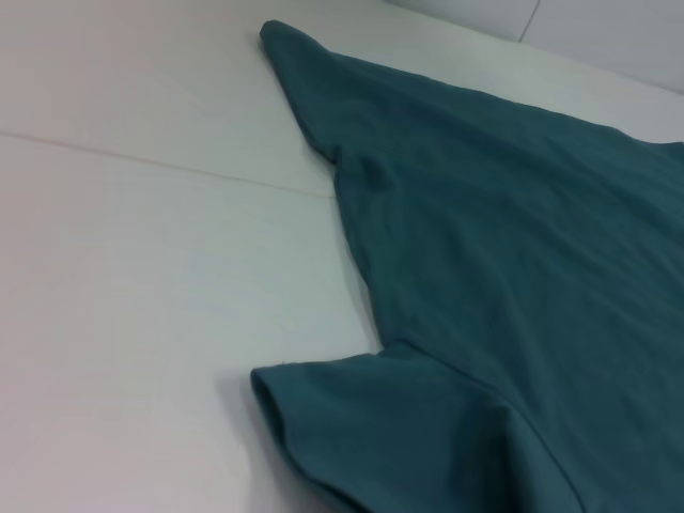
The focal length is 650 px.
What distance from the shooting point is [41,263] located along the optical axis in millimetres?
268

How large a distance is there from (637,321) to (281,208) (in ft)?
0.727

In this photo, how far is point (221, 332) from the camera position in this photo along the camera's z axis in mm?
271

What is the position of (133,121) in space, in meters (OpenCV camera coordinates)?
(-0.120, -0.083, 0.389)

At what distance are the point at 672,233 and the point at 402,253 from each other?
29.3 centimetres

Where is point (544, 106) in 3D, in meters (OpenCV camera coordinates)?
(0.237, -0.174, 0.742)

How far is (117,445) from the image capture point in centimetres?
21.4

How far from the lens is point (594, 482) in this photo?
0.874 ft

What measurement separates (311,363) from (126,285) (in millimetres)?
84

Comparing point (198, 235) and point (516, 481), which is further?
point (198, 235)

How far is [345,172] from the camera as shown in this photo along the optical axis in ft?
1.390

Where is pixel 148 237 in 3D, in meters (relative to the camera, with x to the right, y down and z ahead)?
(-0.087, -0.011, 0.305)

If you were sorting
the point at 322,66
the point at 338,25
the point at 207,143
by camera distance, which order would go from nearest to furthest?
the point at 207,143, the point at 322,66, the point at 338,25

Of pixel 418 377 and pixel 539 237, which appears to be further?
pixel 539 237

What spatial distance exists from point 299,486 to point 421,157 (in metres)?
0.312

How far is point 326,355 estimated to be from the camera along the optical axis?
11.08 inches

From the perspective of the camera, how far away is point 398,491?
24.0 cm

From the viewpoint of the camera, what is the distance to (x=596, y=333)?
36.2cm

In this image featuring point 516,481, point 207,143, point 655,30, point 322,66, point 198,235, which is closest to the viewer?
point 516,481

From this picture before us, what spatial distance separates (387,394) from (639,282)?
252 millimetres

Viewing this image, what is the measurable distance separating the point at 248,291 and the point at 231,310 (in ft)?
0.054

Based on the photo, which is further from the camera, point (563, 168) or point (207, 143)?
point (563, 168)

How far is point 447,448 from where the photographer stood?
261 millimetres
